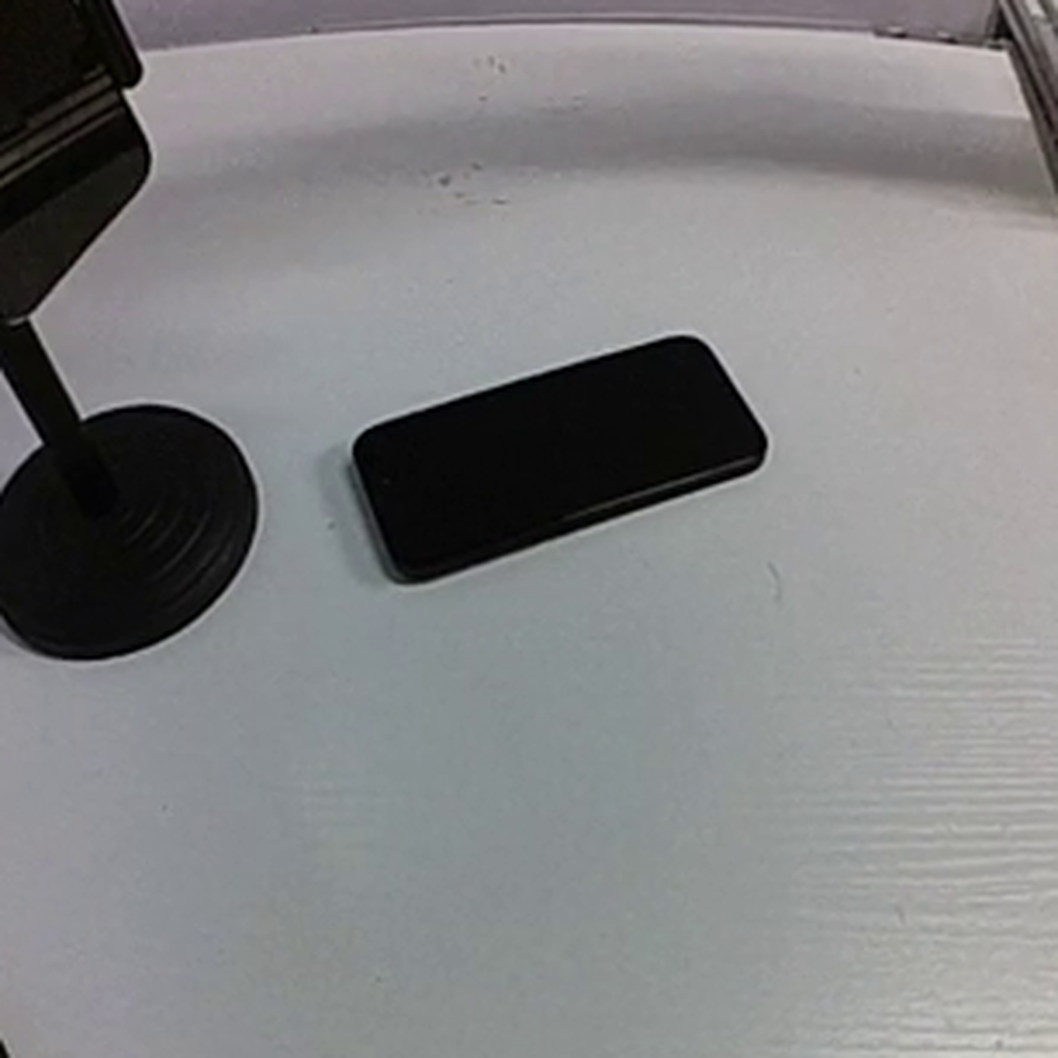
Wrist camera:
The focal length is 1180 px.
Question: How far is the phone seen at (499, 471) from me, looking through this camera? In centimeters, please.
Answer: 42.8 cm

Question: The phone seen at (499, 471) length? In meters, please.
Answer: 0.146 m

